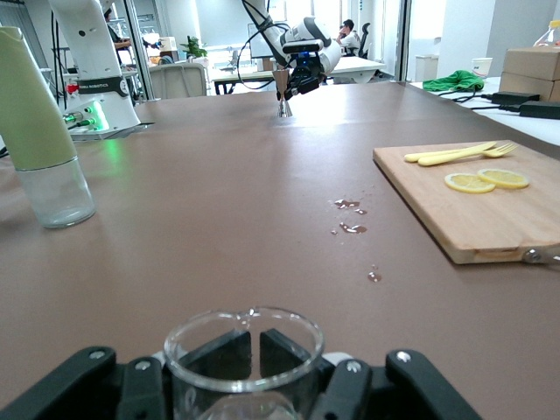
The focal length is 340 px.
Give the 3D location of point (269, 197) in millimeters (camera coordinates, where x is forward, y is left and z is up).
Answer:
(481, 18, 20)

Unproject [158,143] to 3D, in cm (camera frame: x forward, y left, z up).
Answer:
(82.9, 30.4, 16.8)

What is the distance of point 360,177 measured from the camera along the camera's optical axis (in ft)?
1.72

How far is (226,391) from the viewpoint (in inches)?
3.78

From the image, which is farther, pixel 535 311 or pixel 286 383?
pixel 535 311

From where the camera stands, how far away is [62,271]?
353mm

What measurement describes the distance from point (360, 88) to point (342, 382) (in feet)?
4.77

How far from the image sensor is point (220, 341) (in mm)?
128

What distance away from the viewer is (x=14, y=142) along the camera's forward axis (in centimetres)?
39.2

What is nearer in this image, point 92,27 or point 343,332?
point 343,332

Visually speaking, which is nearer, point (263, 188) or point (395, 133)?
point (263, 188)

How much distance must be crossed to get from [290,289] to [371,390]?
20.0cm

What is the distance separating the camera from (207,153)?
71.4 centimetres

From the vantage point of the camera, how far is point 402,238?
0.36 m

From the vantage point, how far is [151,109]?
133.5cm

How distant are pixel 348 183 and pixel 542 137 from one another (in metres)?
0.44

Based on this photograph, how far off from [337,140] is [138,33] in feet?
4.21

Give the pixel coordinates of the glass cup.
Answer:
(248, 351)
